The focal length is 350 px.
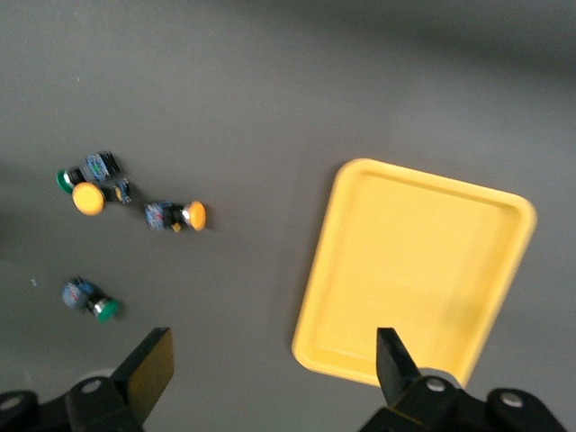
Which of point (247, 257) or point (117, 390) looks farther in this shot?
point (247, 257)

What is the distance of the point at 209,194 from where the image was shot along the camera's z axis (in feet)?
1.69

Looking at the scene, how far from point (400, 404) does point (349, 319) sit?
46.3cm

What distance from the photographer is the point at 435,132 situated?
463 millimetres

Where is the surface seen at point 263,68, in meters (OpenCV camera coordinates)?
(-0.036, -0.198, 0.463)

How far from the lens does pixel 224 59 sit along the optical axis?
1.522ft

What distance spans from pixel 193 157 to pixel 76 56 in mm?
210

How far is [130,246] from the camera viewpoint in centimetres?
54.6

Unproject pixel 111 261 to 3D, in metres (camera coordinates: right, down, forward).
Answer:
(-0.287, 0.071, 0.555)

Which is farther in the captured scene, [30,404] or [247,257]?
[247,257]

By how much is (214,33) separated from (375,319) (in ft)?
1.54

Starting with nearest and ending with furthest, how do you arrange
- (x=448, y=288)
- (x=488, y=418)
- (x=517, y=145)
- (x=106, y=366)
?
(x=488, y=418) → (x=517, y=145) → (x=448, y=288) → (x=106, y=366)

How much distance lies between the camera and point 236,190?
1.668 feet

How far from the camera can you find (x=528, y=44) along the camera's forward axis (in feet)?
1.41

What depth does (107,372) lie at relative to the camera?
1.999 feet

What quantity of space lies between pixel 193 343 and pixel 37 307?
0.28m

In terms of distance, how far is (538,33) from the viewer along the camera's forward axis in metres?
0.42

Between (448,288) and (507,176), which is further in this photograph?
(448,288)

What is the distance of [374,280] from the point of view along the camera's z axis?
0.52 m

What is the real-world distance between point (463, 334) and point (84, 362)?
0.64m

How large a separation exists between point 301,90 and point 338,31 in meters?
0.09

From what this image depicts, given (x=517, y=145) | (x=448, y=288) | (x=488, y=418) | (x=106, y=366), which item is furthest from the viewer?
(x=106, y=366)

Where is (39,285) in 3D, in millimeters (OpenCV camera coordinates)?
(-421, 115, 577)
